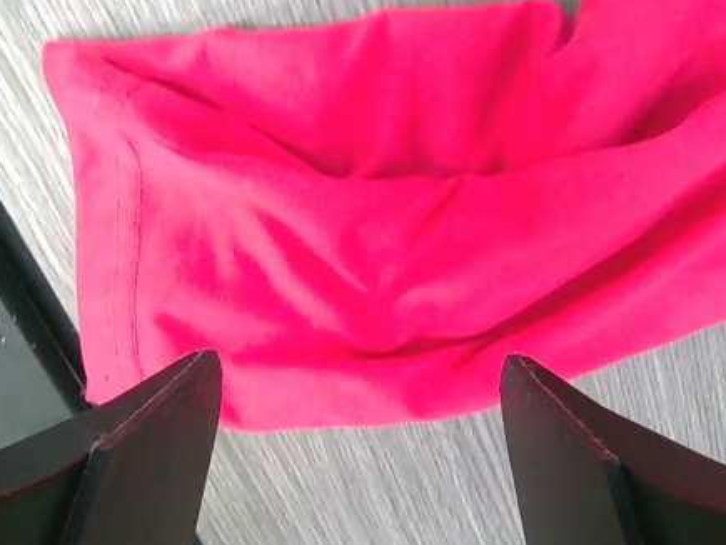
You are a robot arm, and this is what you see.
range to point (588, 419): 4.0 inches
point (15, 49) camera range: 8.0 inches
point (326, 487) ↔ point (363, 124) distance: 6.1 inches
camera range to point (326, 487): 10.6 inches
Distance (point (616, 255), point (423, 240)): 2.4 inches
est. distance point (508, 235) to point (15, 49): 6.4 inches
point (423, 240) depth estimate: 8.0 inches
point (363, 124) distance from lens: 7.7 inches
